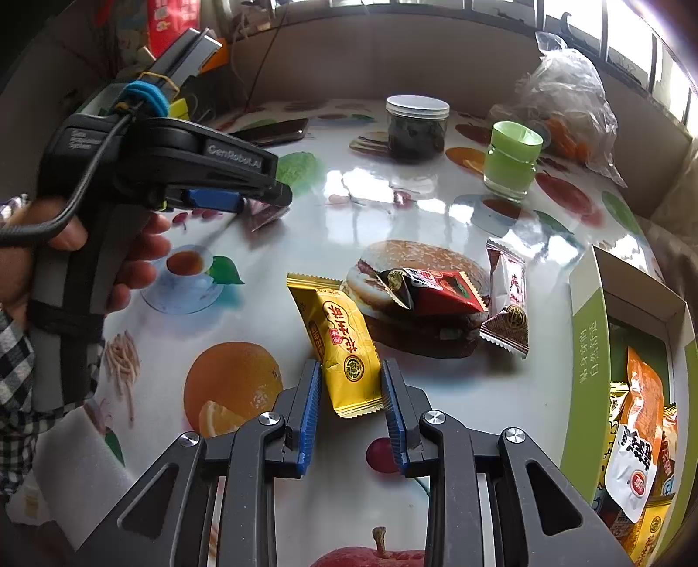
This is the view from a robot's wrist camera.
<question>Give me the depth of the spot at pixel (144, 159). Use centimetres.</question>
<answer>roughly 7.5 cm</answer>
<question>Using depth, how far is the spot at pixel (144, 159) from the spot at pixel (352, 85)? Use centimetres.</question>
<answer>roughly 51.8 cm</answer>
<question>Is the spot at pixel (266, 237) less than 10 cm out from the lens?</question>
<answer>no</answer>
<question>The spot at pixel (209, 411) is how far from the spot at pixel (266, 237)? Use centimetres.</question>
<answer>roughly 13.4 cm</answer>
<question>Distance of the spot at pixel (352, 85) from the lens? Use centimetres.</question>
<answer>roughly 42.1 cm</answer>
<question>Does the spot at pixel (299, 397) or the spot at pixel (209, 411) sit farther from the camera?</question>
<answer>the spot at pixel (209, 411)</answer>
